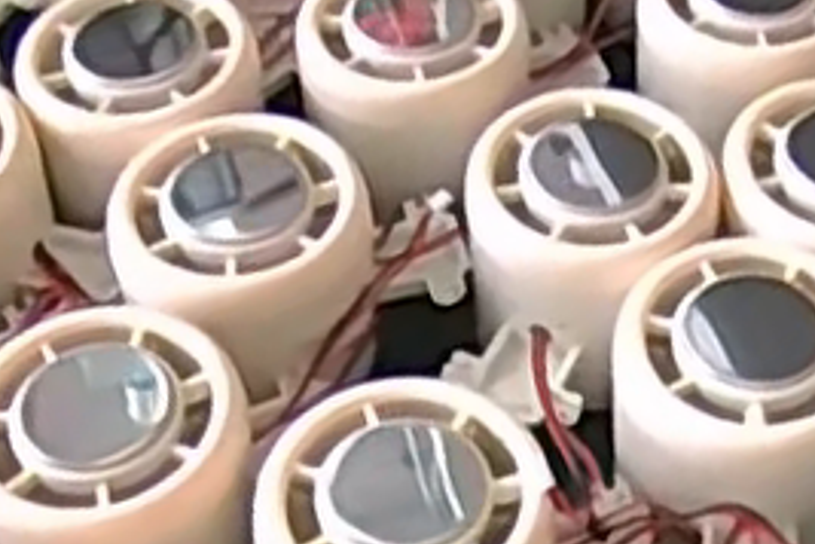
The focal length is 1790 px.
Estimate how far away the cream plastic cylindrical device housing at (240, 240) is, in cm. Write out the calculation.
Edge pixels: (142, 150), (346, 313)
Physical span ≈ 5.7 cm
Apparent span = sqrt((346 - 142)^2 + (313 - 150)^2) = 261 px
Depth = focal length * physical span / apparent span = 1790 * 5.7 / 261 = 39.1 cm
